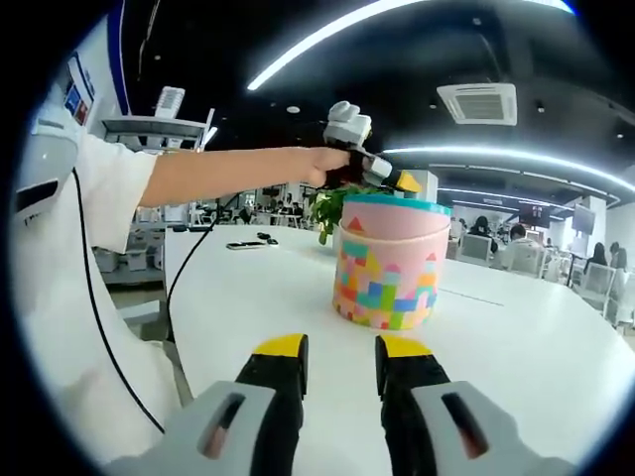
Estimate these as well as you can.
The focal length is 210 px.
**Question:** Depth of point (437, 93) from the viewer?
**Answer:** Somewhere near 192.0 cm.

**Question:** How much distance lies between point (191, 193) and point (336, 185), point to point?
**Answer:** About 23.5 cm apart.

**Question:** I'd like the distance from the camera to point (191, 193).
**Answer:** Close to 25.3 cm.

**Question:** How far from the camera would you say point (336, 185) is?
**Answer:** I'd say 34.0 cm.

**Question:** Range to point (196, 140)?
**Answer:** 206.4 cm from the camera.

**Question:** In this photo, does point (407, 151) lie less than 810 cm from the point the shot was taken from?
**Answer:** Yes

